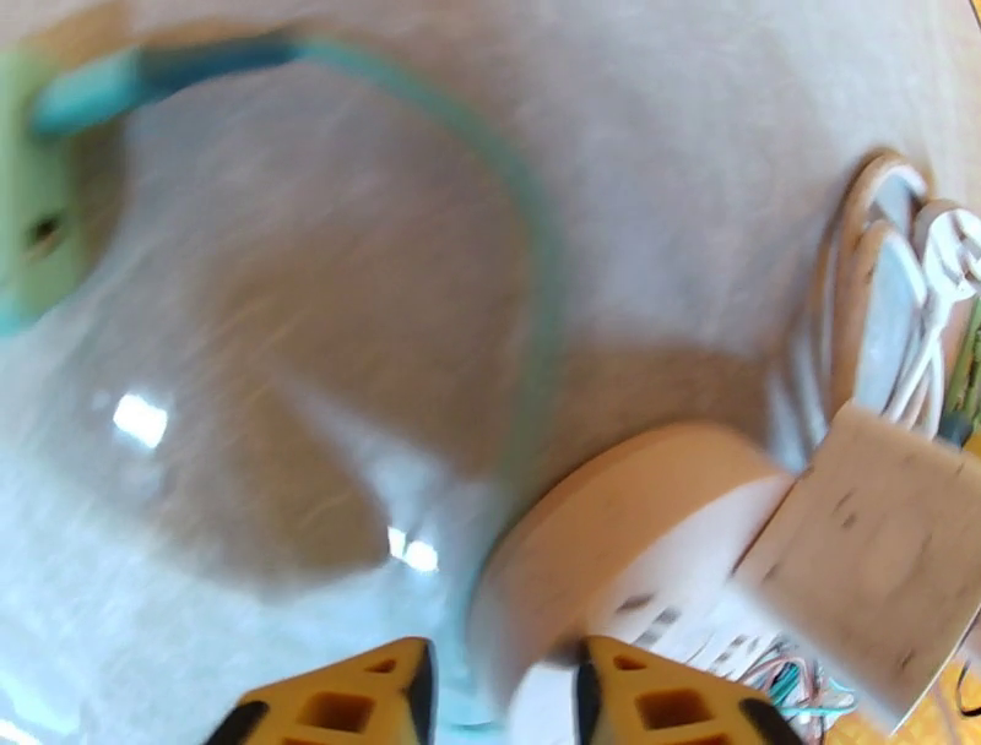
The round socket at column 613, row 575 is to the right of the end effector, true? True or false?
true

